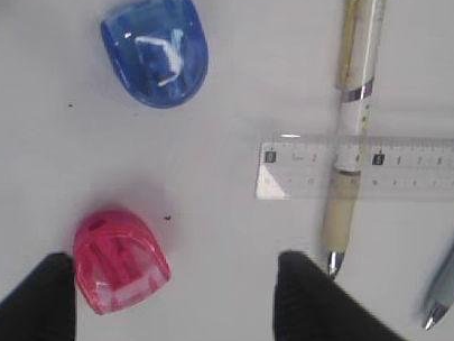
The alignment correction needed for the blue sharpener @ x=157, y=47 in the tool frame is 0.006 metres left and 0.034 metres up.
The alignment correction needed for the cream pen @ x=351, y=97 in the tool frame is 0.075 metres right and 0.008 metres up.
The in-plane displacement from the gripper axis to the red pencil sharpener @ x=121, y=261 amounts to 0.021 metres left and 0.052 metres down.
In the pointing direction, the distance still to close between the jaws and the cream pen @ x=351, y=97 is 0.125 metres.
